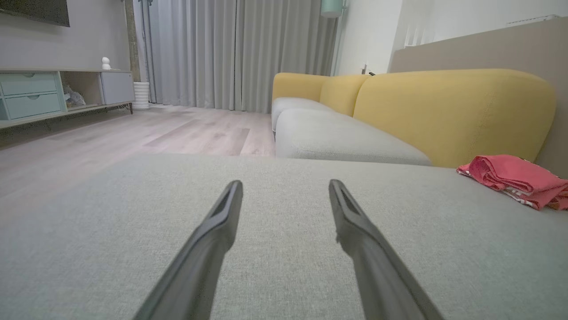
Is the gap between the camera and the point at (248,292) smaller than 17 inches? Reply YES or NO.
YES
closer one? the point at (232,208) / the point at (479,231)
point at (232,208)
Give me the range from the camera to the point at (400,93). Measure in inches. Leave out the unit.
44.3
What's the camera depth reading for the point at (91,255), in inches? Leave out the unit.
8.1
